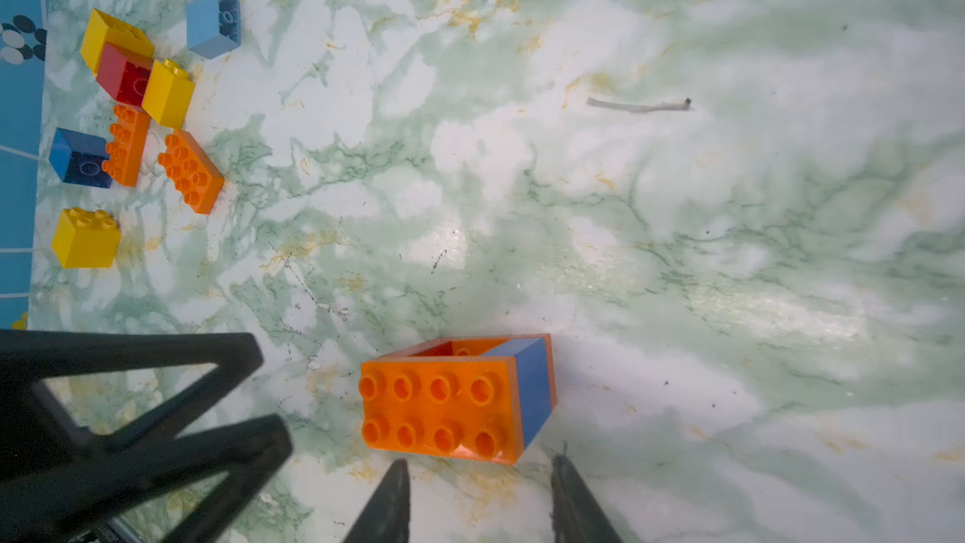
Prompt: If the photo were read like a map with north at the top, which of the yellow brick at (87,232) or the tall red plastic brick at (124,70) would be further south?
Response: the yellow brick

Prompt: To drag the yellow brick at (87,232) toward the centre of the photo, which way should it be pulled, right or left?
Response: right

